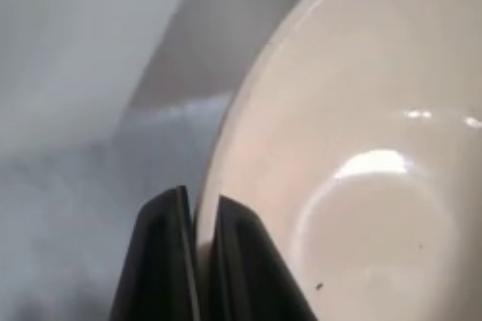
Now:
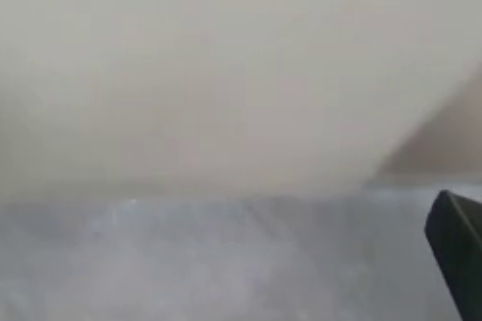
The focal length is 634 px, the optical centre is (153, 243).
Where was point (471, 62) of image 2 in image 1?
[155, 8]
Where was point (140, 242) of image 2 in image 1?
out of view
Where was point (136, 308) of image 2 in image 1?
out of view
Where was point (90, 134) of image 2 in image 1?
out of view
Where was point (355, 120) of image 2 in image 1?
[62, 81]
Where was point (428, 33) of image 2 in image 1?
out of view
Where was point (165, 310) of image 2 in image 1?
out of view
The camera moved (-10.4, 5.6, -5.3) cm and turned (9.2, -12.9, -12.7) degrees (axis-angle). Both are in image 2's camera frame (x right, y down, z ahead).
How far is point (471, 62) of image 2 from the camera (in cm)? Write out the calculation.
In image 1: (155, 8)
Lens distortion: small
Without the rotation = (155, 8) rotated by (-9.2, 12.9, 12.7) degrees = (337, 134)
Disparity in x = 337 - 471 = -134 px
Pixels from centre = 337 - 153 = 184 px
Depth = (focal length * move right - pixels from centre * move ahead) / disparity = (634 * (-10.4) - 184 * (-5.3)) / (-134) = (-6593.6 - (-975.2)) / (-134) = -5618.4 / (-134) = 41.9 cm
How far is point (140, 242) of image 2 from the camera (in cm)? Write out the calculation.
In image 1: out of view, so can't triangulate
Depth by eye ≈ 78.0 cm
